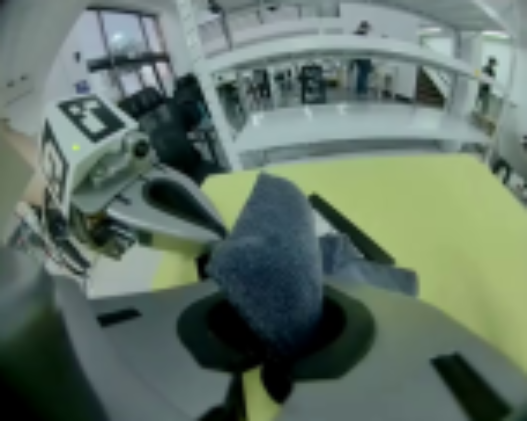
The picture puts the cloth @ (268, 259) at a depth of 6.4 cm.
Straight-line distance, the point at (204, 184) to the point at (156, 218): 18.0 cm.
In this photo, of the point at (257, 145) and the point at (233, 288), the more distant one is the point at (257, 145).
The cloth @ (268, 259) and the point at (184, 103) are 201.3 cm apart.
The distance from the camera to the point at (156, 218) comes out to 11.2 cm.
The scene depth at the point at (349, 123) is 62.4 cm.
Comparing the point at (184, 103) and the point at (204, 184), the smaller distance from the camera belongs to the point at (204, 184).
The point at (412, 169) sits 17.2 cm from the camera.
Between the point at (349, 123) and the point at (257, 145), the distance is 50.3 cm.
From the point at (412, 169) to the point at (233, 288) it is 29.8 cm.
